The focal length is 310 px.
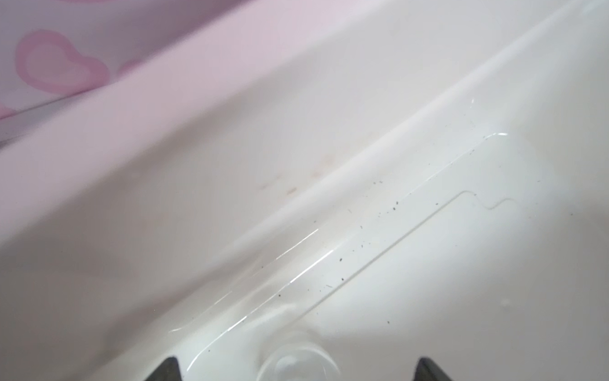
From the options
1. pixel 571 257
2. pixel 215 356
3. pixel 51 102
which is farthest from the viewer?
pixel 51 102

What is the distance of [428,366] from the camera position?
0.283 ft

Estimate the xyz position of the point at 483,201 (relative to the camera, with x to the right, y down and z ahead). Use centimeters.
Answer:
(12.1, 0.7, 21.0)

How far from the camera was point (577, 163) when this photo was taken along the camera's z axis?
0.198 meters

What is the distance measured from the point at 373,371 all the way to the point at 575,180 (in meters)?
0.175

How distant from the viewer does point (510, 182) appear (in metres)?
0.214

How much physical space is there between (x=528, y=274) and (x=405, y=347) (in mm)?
93

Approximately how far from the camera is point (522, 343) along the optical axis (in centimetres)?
18.9

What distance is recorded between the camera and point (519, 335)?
0.623 feet

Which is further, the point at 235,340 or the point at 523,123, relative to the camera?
the point at 523,123

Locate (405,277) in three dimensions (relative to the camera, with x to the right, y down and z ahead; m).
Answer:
(0.065, 0.052, 0.197)

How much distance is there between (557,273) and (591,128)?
86 mm

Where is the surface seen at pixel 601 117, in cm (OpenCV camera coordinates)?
(16.4, -3.7, 17.5)

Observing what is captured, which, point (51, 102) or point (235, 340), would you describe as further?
point (51, 102)

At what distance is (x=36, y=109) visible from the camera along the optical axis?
24.9 cm

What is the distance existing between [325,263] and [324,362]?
55 millimetres

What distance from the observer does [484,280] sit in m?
0.198

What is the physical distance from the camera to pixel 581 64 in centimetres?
16.8

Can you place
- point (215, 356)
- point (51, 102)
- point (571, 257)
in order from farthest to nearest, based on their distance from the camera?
point (51, 102), point (571, 257), point (215, 356)

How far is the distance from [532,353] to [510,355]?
0.046 ft

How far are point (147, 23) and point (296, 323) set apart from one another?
0.228 m

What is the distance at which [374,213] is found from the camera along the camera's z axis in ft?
0.684
